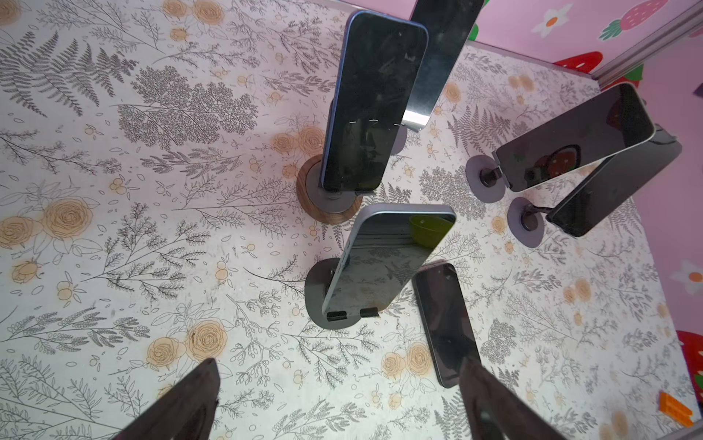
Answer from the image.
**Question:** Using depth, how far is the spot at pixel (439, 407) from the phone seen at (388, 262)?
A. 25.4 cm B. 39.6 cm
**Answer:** A.

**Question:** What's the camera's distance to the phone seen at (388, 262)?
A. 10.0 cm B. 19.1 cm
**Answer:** B.

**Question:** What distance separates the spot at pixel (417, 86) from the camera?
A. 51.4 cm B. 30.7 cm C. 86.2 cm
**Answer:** B.

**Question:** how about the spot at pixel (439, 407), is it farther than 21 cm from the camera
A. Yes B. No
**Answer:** A.

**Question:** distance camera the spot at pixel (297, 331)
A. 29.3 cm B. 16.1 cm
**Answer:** A.

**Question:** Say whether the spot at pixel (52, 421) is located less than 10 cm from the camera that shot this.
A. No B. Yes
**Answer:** A.

